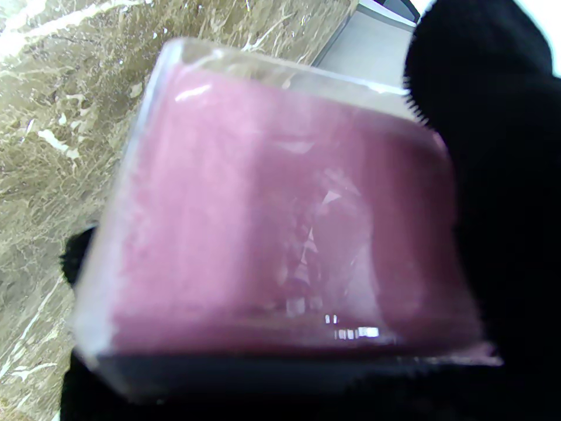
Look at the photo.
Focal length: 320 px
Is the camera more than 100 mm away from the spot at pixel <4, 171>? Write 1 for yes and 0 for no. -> 1
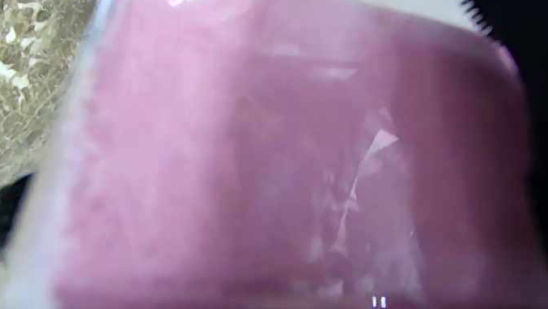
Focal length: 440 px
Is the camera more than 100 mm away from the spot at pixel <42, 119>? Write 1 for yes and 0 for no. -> 1
